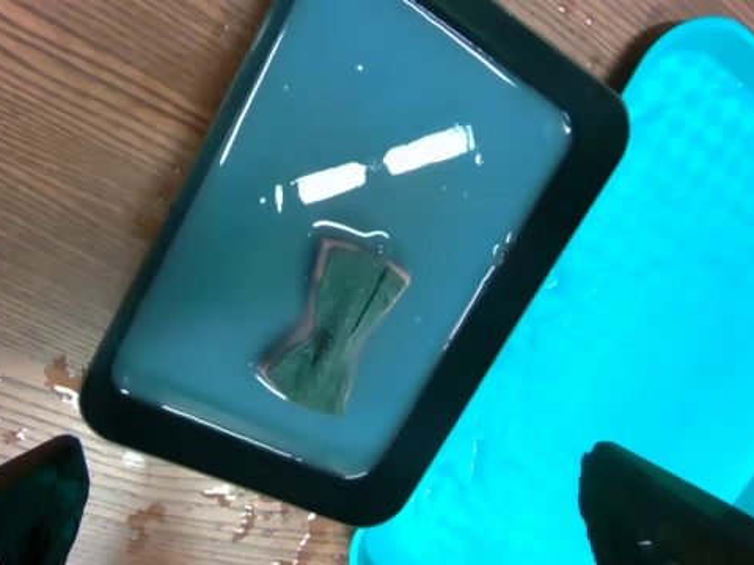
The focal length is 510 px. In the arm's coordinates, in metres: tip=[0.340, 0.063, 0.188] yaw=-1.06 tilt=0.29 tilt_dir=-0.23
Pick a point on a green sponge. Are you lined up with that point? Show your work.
Green sponge: at (333, 327)
Spot straight below the gripper: (265, 263)
Offset right in the image ~ 0.034 m
Offset up in the image ~ -0.031 m
Image right, in the arm's axes = (cos(yaw), sin(yaw)) = (cos(-1.06), sin(-1.06)) = (0.489, -0.872)
Image up, in the arm's axes = (-sin(yaw), cos(yaw)) = (0.872, 0.489)
Move = offset right * image right + offset up * image up = 0.034 * (0.489, -0.872) + (-0.031) * (0.872, 0.489) = (-0.010, -0.045) m
New position = tip + move = (0.340, 0.063) + (-0.010, -0.045) = (0.330, 0.018) m
Length of the move = sqrt((-0.010)**2 + (-0.045)**2) = 0.046 m
Lined up (within 0.02 m)? 0.046 >= 0.02, so no
